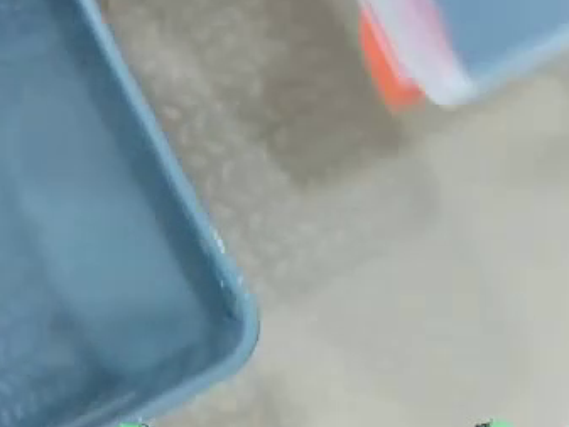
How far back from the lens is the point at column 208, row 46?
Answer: 42.1 centimetres.
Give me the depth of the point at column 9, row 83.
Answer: 38.1 centimetres.
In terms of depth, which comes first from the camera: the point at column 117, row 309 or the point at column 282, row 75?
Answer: The point at column 117, row 309.
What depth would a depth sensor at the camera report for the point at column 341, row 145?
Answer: 42.9 centimetres.
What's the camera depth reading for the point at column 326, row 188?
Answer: 42.2 centimetres.
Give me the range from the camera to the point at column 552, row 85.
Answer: 48.0 centimetres.
